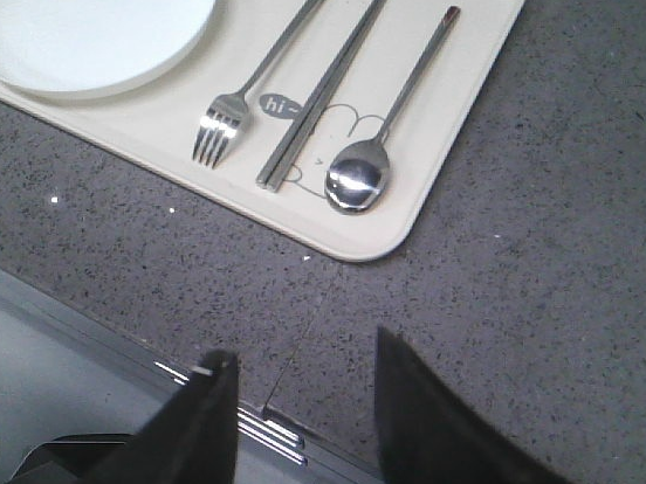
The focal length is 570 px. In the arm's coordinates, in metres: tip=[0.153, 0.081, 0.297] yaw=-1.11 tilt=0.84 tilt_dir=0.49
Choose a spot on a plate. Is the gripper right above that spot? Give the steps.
Plate: pixel (76, 32)
Spot straight below the gripper: (328, 476)
Gap right in the picture: about -0.165 m
Gap up in the picture: about 0.293 m
Picture right, in the arm's axes = (cos(yaw), sin(yaw)) = (cos(-1.11), sin(-1.11)) = (0.445, -0.896)
Picture up, in the arm's axes = (-sin(yaw), cos(yaw)) = (0.896, 0.445)
Move = gap right * picture right + gap up * picture up = -0.165 * (0.445, -0.896) + 0.293 * (0.896, 0.445) = (0.189, 0.278) m
New position = tip + move = (0.153, 0.081) + (0.189, 0.278) = (0.342, 0.359) m
Distance to move = sqrt(0.189^2 + 0.278^2) = 0.336 m
Lined up (within 0.02 m)? 0.336 >= 0.02, so no
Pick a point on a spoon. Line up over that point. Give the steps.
Spoon: pixel (357, 175)
Spot straight below the gripper: (328, 476)
Gap right in the picture: about 0.026 m
Gap up in the picture: about 0.167 m
Picture right, in the arm's axes = (cos(yaw), sin(yaw)) = (cos(-1.11), sin(-1.11)) = (0.445, -0.896)
Picture up, in the arm's axes = (-sin(yaw), cos(yaw)) = (0.896, 0.445)
Move = gap right * picture right + gap up * picture up = 0.026 * (0.445, -0.896) + 0.167 * (0.896, 0.445) = (0.161, 0.051) m
New position = tip + move = (0.153, 0.081) + (0.161, 0.051) = (0.314, 0.132) m
Distance to move = sqrt(0.161^2 + 0.051^2) = 0.169 m
Lined up before the move (within 0.02 m)? 0.169 >= 0.02, so no
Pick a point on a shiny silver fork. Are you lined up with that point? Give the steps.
Shiny silver fork: pixel (227, 111)
Spot straight below the gripper: (328, 476)
Gap right in the picture: about -0.054 m
Gap up in the picture: about 0.212 m
Picture right, in the arm's axes = (cos(yaw), sin(yaw)) = (cos(-1.11), sin(-1.11)) = (0.445, -0.896)
Picture up, in the arm's axes = (-sin(yaw), cos(yaw)) = (0.896, 0.445)
Move = gap right * picture right + gap up * picture up = -0.054 * (0.445, -0.896) + 0.212 * (0.896, 0.445) = (0.166, 0.143) m
New position = tip + move = (0.153, 0.081) + (0.166, 0.143) = (0.319, 0.224) m
Distance to move = sqrt(0.166^2 + 0.143^2) = 0.219 m
Lined up (within 0.02 m)? 0.219 >= 0.02, so no
